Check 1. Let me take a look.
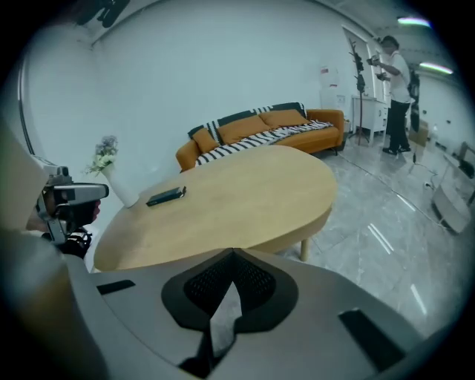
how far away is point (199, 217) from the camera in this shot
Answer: 26 centimeters
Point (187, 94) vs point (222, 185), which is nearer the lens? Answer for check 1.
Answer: Point (222, 185)
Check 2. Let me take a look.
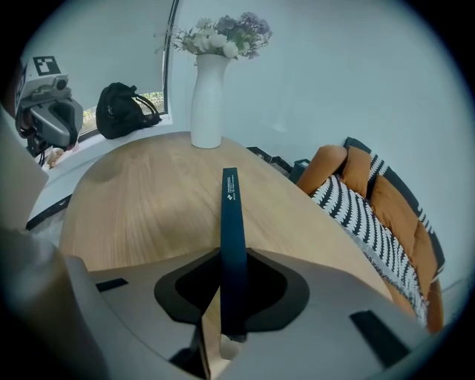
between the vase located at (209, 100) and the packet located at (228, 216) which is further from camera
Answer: The vase
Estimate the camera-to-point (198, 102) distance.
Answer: 22 centimeters
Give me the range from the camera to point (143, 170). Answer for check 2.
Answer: 20 centimeters
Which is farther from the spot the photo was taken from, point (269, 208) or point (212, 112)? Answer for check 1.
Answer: Point (212, 112)
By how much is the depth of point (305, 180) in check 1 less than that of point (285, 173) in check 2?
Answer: 91 centimeters
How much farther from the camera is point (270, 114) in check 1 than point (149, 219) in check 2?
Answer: 94 centimeters
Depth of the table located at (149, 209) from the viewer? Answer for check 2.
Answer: 14 centimeters
